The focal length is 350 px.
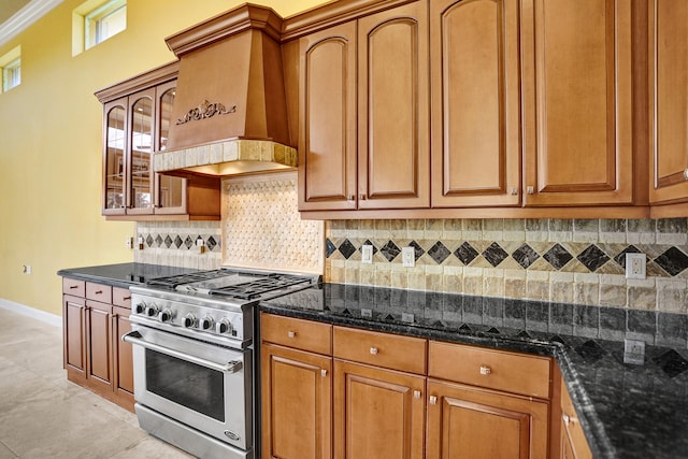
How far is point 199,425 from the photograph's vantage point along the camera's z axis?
2006 mm

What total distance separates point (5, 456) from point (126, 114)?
2534mm

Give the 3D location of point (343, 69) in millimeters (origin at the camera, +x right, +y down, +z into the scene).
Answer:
(-3, -903, 1976)

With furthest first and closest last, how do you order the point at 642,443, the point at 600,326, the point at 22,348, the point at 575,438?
the point at 22,348 > the point at 600,326 > the point at 575,438 > the point at 642,443

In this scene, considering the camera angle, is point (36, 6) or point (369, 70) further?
point (36, 6)

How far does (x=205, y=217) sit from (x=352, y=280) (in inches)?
51.7

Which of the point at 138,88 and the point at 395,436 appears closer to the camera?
the point at 395,436

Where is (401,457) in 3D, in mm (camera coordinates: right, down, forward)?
(243, 964, 1482)

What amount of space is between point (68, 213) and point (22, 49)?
2790 millimetres

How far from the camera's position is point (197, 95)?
2.26m

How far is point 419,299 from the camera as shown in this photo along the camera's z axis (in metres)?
1.90

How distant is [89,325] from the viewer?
2750 millimetres

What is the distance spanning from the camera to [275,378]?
1.80 m

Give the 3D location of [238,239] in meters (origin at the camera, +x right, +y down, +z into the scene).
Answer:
(-0.86, 0.08, 2.83)

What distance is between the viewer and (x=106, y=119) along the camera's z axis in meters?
3.20

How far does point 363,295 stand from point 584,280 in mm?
1121

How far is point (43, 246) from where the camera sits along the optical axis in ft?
15.5

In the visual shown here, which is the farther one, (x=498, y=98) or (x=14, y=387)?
(x=14, y=387)

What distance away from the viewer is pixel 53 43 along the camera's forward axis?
4555 millimetres

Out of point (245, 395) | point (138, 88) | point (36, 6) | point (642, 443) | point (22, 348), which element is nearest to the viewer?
point (642, 443)

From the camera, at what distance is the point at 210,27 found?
2.16 meters

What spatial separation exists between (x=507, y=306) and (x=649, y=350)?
0.58m

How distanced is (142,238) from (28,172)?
3.03 metres
